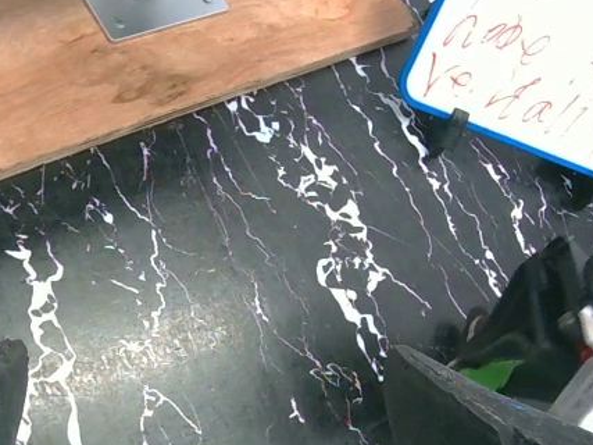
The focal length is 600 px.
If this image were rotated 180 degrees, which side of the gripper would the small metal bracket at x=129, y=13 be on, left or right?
right
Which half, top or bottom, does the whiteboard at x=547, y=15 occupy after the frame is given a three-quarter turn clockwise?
top
